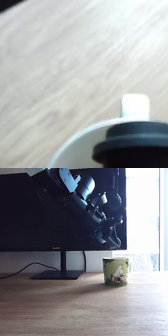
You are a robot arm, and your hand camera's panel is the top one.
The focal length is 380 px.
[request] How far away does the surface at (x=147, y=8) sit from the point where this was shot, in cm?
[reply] 33.9 centimeters
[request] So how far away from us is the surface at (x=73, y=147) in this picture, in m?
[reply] 0.181 meters
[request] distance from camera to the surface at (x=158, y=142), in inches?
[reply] 4.1 inches
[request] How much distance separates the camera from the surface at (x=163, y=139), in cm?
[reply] 10.4 centimeters
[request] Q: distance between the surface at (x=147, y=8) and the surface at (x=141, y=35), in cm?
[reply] 3.3 centimeters
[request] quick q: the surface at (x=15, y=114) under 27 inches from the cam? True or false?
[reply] true
